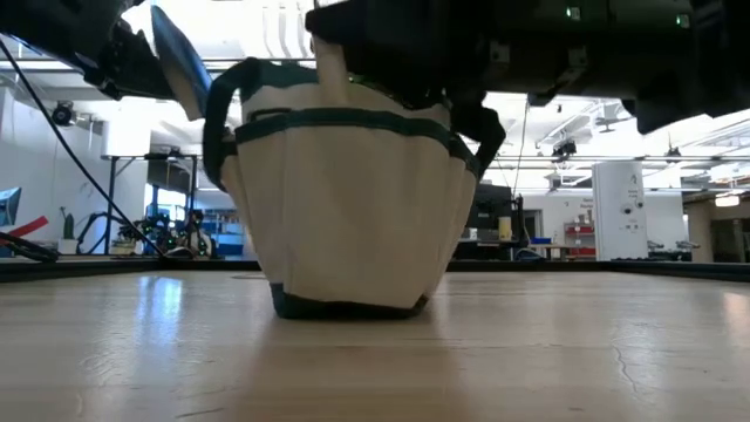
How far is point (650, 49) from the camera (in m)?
0.199
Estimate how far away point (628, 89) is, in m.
0.218
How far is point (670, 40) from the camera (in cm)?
19.8
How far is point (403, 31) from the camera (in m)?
0.193
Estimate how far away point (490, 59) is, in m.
0.194
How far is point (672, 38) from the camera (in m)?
0.197
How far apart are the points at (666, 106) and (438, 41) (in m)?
0.139
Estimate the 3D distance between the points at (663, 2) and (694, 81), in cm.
4.4
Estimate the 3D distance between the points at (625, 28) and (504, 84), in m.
0.063
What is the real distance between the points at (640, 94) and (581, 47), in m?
0.057
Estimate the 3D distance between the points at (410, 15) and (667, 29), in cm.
13.2
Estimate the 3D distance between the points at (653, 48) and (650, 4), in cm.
2.3
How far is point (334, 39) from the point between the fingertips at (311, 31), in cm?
2.0
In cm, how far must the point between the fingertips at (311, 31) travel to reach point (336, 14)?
2.1
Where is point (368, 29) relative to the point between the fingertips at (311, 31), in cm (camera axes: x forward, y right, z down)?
-2.0, 3.3, 0.9
